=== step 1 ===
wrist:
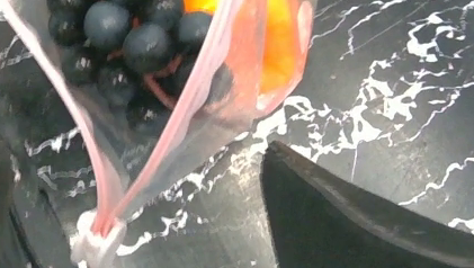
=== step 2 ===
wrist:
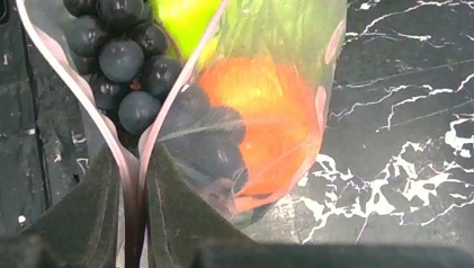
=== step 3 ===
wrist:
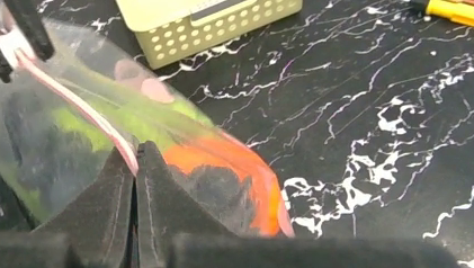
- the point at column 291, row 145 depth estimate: 50.5 cm
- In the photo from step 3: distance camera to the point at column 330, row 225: 46.2 cm
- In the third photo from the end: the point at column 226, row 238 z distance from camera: 37.6 cm
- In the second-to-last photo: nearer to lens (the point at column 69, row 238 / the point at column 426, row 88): The point at column 69, row 238
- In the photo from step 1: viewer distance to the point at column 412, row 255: 7.5 cm
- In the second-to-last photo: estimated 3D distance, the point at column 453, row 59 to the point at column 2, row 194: 41.2 cm
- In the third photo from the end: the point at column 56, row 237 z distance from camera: 36.5 cm
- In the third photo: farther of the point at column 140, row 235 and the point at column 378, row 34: The point at column 378, row 34
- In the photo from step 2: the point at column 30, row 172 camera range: 41.6 cm
